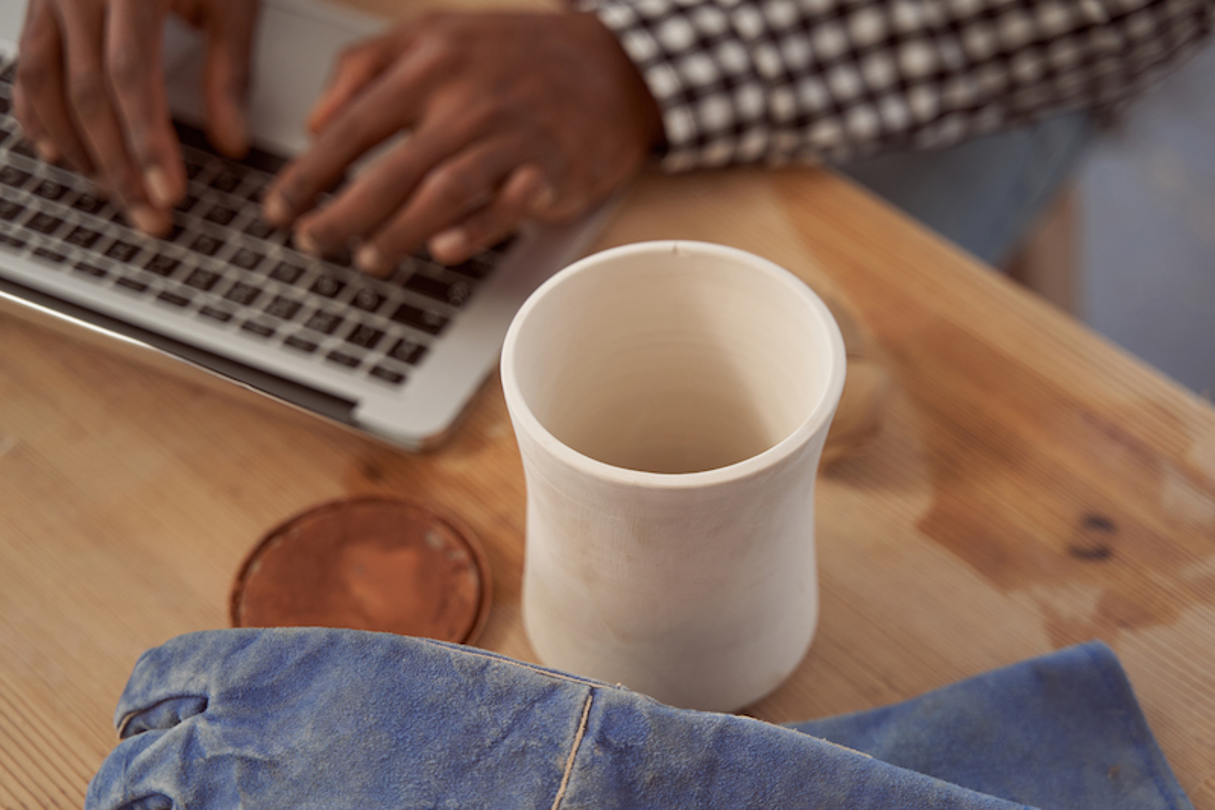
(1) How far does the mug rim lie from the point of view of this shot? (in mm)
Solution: 327 mm.
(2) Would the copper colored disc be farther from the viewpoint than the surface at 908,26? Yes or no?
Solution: No.
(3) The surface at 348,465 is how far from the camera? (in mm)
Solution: 474 mm.
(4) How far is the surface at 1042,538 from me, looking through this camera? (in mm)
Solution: 454 mm.
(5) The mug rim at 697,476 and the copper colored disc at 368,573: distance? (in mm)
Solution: 149 mm.
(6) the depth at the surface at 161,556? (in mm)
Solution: 448 mm.
